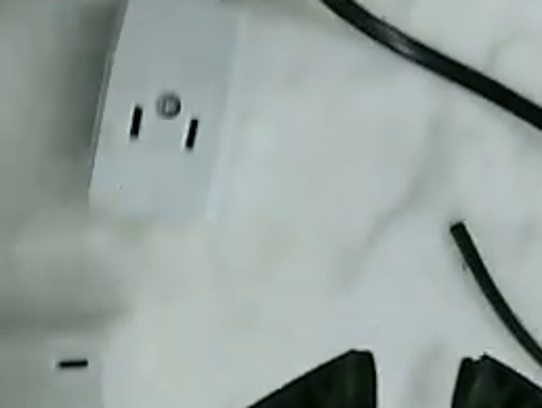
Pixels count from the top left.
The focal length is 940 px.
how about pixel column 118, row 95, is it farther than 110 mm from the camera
yep
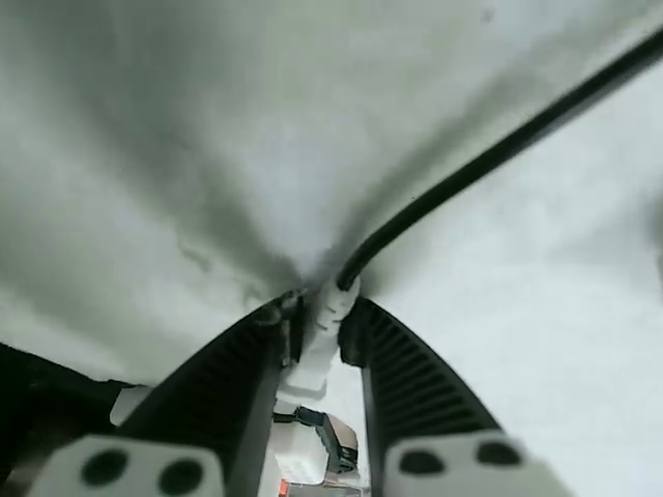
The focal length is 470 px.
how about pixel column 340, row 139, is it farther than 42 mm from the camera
yep
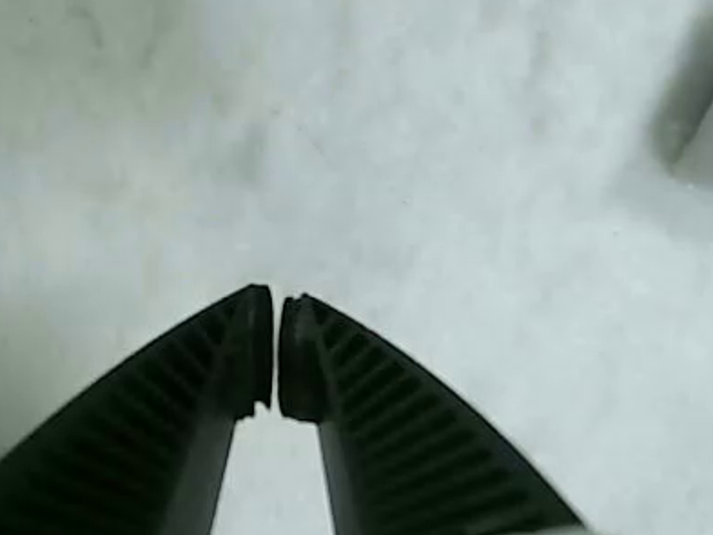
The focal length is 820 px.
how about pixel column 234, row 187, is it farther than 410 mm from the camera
nope
